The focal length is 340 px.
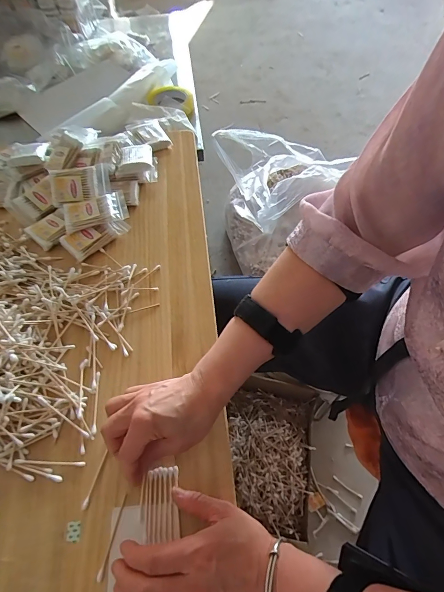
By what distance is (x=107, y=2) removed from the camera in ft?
5.297

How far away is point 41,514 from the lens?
342 mm

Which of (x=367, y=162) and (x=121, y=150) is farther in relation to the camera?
(x=121, y=150)

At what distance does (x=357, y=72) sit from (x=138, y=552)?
6.520ft

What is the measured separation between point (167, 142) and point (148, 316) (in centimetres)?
37.2

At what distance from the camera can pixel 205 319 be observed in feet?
1.532

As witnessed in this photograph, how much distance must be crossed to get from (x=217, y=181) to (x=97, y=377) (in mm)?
1059

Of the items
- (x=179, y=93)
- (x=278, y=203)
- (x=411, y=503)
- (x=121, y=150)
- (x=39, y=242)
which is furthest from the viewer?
(x=179, y=93)

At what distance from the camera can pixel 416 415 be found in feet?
0.948

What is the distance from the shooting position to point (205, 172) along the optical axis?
4.310ft

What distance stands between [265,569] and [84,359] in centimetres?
29.1

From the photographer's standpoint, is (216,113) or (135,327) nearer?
(135,327)

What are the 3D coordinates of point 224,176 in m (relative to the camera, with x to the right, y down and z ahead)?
(0.010, -0.463, 1.329)

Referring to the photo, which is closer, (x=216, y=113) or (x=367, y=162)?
(x=367, y=162)

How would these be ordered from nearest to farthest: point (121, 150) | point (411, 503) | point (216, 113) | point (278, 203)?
point (411, 503), point (121, 150), point (278, 203), point (216, 113)

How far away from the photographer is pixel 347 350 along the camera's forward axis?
0.426 metres

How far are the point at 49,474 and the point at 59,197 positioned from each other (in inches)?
15.66

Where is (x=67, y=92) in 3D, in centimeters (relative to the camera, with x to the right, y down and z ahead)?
(-40.1, -52.9, 89.4)

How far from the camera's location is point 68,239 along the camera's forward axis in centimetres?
51.3

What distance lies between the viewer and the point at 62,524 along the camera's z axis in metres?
0.338

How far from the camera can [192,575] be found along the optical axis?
0.909ft

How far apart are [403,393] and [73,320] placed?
1.285 ft

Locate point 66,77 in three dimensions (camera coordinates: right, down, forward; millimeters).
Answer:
(-402, -565, 889)
